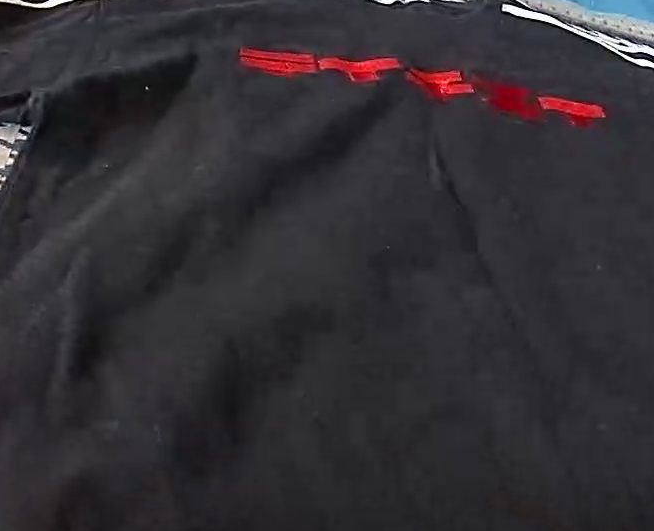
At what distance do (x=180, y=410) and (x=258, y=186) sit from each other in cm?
11.9

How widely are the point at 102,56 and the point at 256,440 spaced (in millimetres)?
255

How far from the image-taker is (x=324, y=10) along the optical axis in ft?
1.478

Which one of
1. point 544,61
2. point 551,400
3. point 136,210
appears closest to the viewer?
point 551,400

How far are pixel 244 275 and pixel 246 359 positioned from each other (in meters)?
0.040

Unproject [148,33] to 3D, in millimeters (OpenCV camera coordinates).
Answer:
(-93, -131, 393)

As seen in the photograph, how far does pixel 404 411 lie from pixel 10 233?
151mm

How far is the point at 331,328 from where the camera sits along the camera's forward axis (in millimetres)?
237

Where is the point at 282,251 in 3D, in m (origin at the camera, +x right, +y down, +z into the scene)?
(-0.016, -0.005, 0.265)

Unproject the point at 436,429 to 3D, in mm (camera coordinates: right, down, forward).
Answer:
(33, 46, 212)

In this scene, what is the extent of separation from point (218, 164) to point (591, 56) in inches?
12.85

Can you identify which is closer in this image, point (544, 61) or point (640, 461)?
point (640, 461)

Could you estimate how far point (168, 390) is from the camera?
0.204 m

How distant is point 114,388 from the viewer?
20.1 centimetres

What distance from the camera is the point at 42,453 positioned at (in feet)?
0.583

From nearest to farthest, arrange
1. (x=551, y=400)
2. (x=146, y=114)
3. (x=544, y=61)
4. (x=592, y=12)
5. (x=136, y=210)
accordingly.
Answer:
(x=551, y=400) < (x=136, y=210) < (x=146, y=114) < (x=544, y=61) < (x=592, y=12)

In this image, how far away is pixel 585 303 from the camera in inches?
10.94

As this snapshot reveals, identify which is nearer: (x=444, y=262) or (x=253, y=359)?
(x=253, y=359)

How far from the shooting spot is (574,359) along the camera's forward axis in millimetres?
250

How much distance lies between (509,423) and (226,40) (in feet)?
0.885

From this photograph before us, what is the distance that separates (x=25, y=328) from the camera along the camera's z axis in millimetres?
214

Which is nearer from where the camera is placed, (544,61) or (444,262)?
(444,262)

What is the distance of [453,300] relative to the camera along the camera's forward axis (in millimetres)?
261
